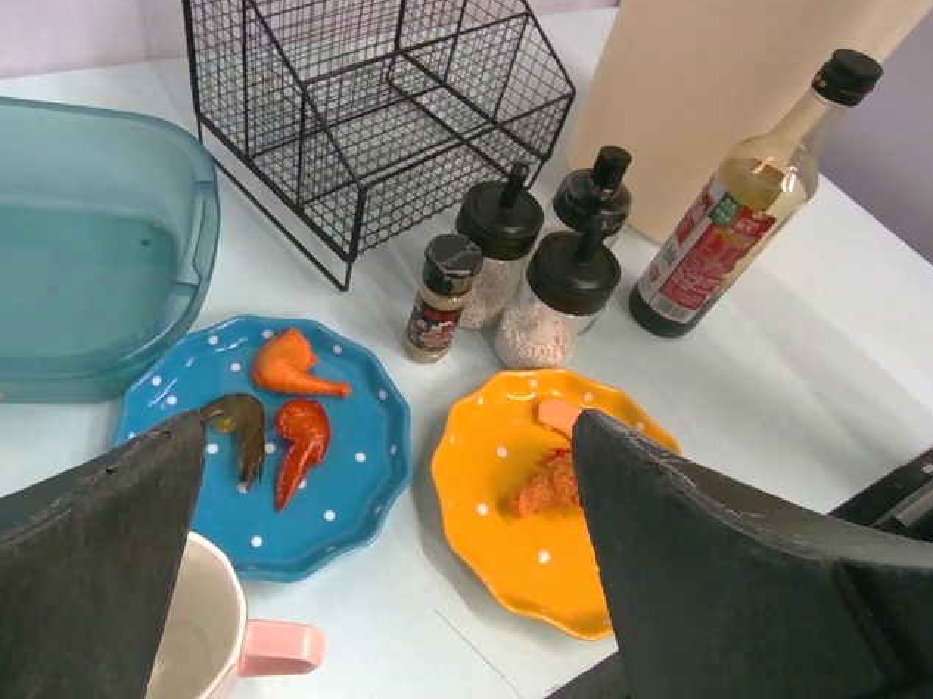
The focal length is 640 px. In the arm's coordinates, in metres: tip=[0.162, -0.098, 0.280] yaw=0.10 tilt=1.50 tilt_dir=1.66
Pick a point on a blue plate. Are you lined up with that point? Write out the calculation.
Blue plate: pixel (277, 544)
Spot straight below the gripper: (323, 655)
Gap right in the picture ~ -0.033 m
Gap up in the picture ~ 0.062 m
Picture right, in the arm's axes = (cos(yaw), sin(yaw)) = (cos(0.10), sin(0.10)) = (0.995, 0.100)
Picture up, in the arm's axes = (-sin(yaw), cos(yaw)) = (-0.100, 0.995)
Move = gap right * picture right + gap up * picture up = -0.033 * (0.995, 0.100) + 0.062 * (-0.100, 0.995) = (-0.039, 0.058) m
Target = tip + move = (0.162, -0.098) + (-0.039, 0.058) = (0.123, -0.040) m
Distance to move = sqrt((-0.039)**2 + 0.058**2) = 0.070 m
Lined up (within 0.02 m)? 0.070 >= 0.02, so no
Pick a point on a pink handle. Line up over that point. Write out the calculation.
Pink handle: pixel (282, 646)
Spot straight below the gripper: (323, 655)
Gap right in the picture ~ -0.023 m
Gap up in the picture ~ -0.015 m
Picture right, in the arm's axes = (cos(yaw), sin(yaw)) = (cos(0.10), sin(0.10)) = (0.995, 0.100)
Picture up, in the arm's axes = (-sin(yaw), cos(yaw)) = (-0.100, 0.995)
Move = gap right * picture right + gap up * picture up = -0.023 * (0.995, 0.100) + (-0.015) * (-0.100, 0.995) = (-0.021, -0.017) m
Target = tip + move = (0.162, -0.098) + (-0.021, -0.017) = (0.141, -0.115) m
Distance to move = sqrt((-0.021)**2 + (-0.017)**2) = 0.027 m
Lined up already (within 0.02 m)? 0.027 >= 0.02, so no
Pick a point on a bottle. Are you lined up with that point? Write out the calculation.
Bottle: pixel (764, 182)
Spot straight below the gripper: (323, 655)
Gap right in the picture ~ 0.280 m
Gap up in the picture ~ 0.279 m
Picture right, in the arm's axes = (cos(yaw), sin(yaw)) = (cos(0.10), sin(0.10)) = (0.995, 0.100)
Picture up, in the arm's axes = (-sin(yaw), cos(yaw)) = (-0.100, 0.995)
Move = gap right * picture right + gap up * picture up = 0.280 * (0.995, 0.100) + 0.279 * (-0.100, 0.995) = (0.251, 0.306) m
Target = tip + move = (0.162, -0.098) + (0.251, 0.306) = (0.413, 0.208) m
Distance to move = sqrt(0.251**2 + 0.306**2) = 0.396 m
Lined up (within 0.02 m)? 0.396 >= 0.02, so no
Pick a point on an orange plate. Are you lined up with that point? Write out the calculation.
Orange plate: pixel (529, 555)
Spot straight below the gripper: (323, 655)
Gap right in the picture ~ 0.133 m
Gap up in the picture ~ 0.063 m
Picture right, in the arm's axes = (cos(yaw), sin(yaw)) = (cos(0.10), sin(0.10)) = (0.995, 0.100)
Picture up, in the arm's axes = (-sin(yaw), cos(yaw)) = (-0.100, 0.995)
Move = gap right * picture right + gap up * picture up = 0.133 * (0.995, 0.100) + 0.063 * (-0.100, 0.995) = (0.126, 0.076) m
Target = tip + move = (0.162, -0.098) + (0.126, 0.076) = (0.288, -0.022) m
Distance to move = sqrt(0.126**2 + 0.076**2) = 0.147 m
Lined up (within 0.02 m)? 0.147 >= 0.02, so no
